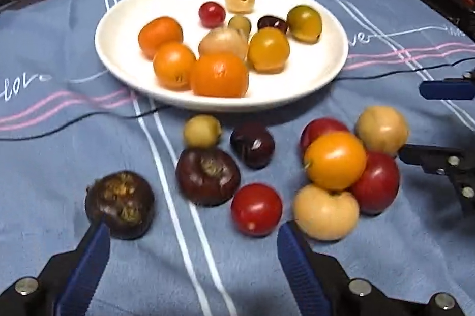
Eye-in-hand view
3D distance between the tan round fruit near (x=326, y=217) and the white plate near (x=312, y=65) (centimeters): 17.6
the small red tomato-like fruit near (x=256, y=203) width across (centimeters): 3.1
